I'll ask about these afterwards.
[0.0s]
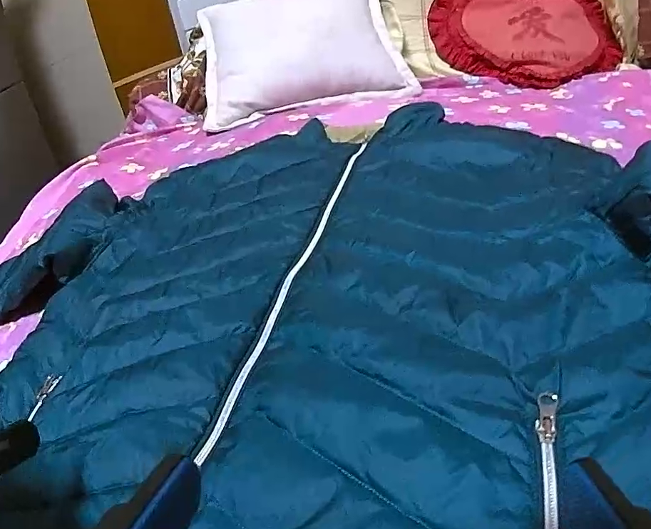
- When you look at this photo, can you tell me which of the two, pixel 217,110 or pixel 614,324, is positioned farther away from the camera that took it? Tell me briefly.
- Pixel 217,110 is the farther one.
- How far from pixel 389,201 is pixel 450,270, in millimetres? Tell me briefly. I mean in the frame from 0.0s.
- 128 mm
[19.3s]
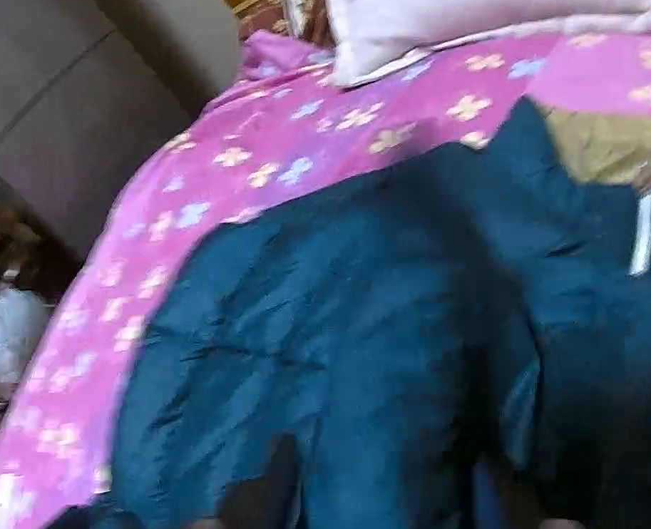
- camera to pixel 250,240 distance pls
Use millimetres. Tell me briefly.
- Around 267 mm.
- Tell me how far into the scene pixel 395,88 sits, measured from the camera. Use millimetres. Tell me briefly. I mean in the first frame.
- Its depth is about 798 mm.
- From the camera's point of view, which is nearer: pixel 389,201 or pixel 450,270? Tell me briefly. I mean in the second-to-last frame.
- The nearer one is pixel 450,270.
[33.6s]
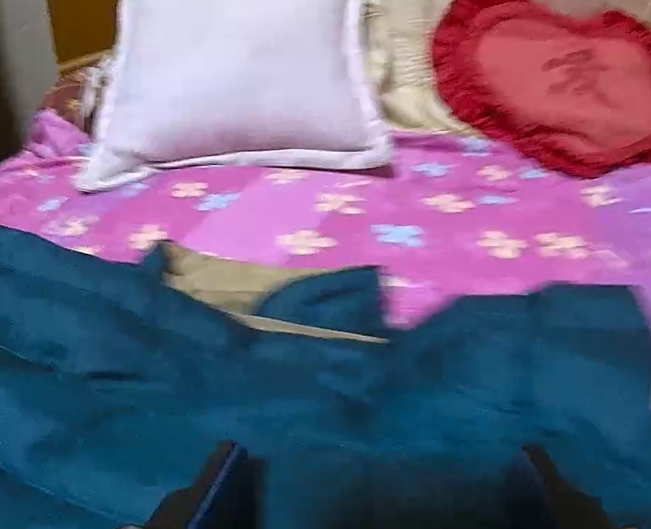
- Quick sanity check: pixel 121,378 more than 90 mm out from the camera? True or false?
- true
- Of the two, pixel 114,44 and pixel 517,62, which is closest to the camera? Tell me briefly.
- The nearer one is pixel 517,62.
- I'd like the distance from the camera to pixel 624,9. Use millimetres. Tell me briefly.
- It's roughly 531 mm from the lens.
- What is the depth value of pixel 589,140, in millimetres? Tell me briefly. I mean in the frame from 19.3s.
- Around 219 mm.
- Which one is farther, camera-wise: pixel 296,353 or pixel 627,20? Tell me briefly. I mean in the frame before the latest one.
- Pixel 627,20 is further away.
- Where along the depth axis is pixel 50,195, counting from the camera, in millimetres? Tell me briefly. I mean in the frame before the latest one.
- 1015 mm, roughly.
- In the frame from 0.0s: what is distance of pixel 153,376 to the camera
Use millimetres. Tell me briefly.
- Close to 255 mm.
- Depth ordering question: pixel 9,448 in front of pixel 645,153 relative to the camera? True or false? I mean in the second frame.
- false
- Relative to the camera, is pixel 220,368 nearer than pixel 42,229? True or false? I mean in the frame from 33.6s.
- true
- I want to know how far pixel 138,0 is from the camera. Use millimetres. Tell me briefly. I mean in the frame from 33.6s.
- Around 603 mm.
